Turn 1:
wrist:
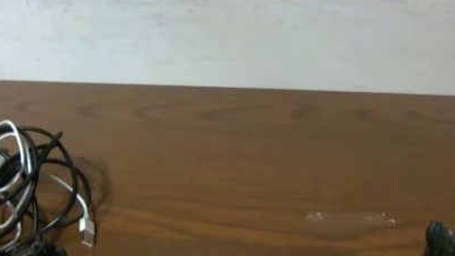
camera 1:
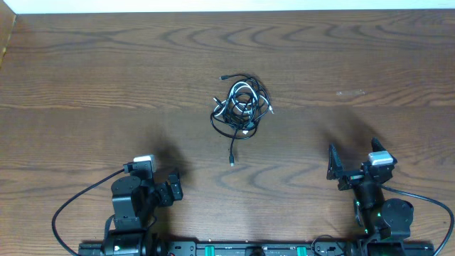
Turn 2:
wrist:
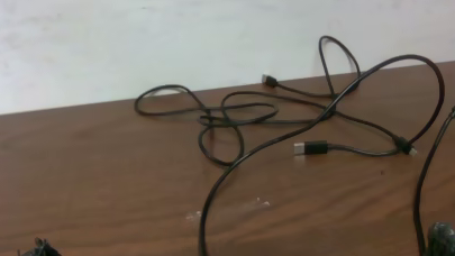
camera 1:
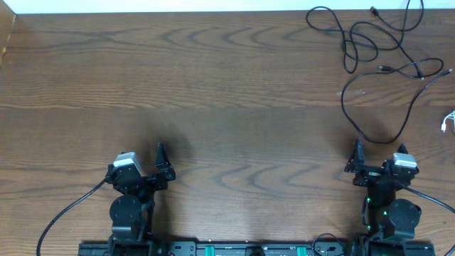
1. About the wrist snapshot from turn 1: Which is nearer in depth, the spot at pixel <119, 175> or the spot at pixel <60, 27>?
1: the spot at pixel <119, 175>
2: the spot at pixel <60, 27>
1
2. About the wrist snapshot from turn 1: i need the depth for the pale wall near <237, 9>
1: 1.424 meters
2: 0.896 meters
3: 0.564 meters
3
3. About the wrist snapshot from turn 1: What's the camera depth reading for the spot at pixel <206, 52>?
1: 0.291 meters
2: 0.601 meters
2
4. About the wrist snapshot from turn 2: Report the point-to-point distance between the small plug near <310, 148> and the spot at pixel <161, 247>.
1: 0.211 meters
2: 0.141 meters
1
